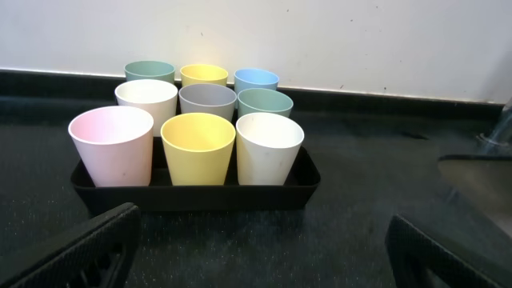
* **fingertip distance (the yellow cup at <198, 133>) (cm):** 22
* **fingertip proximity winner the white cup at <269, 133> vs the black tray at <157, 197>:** black tray
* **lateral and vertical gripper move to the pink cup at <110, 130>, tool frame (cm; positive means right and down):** (-16, 4)
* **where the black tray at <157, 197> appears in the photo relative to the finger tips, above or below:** above
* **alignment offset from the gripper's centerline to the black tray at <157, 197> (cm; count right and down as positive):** (-10, 9)
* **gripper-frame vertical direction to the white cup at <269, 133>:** down
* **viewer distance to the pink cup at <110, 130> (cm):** 28
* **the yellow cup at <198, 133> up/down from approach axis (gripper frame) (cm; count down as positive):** 5
